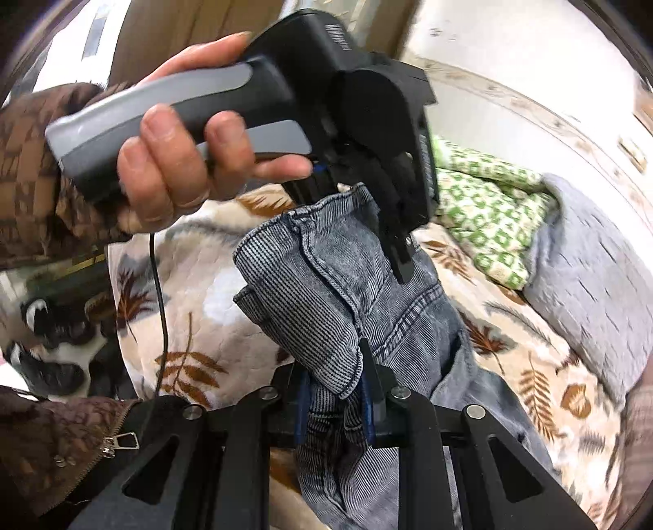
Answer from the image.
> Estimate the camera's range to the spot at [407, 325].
Measured from the camera, the spot at [407, 325] is 15.9 cm away.
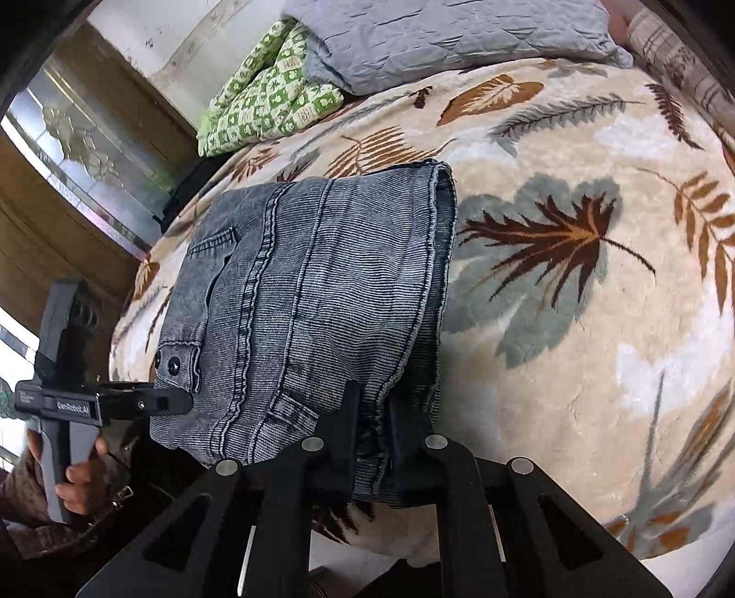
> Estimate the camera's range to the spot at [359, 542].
Measured from the camera, the spot at [359, 542] is 11.9 cm away.
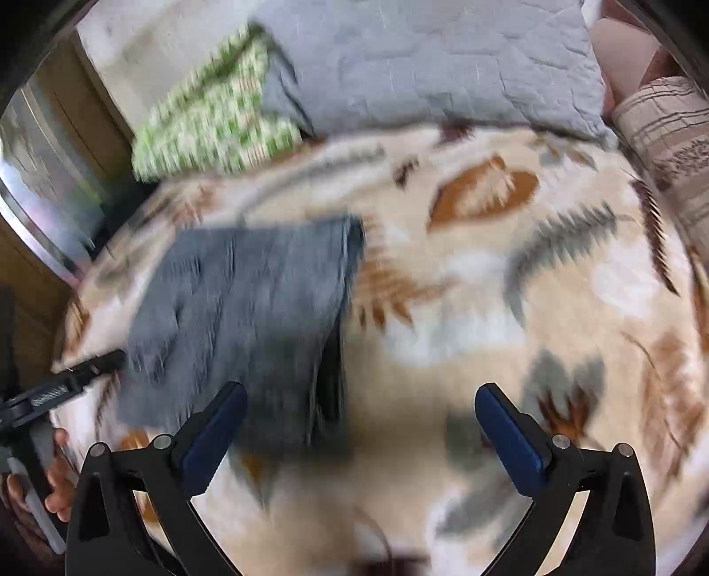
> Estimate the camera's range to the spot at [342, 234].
Measured from the camera, the spot at [342, 234] is 20.4 cm away.
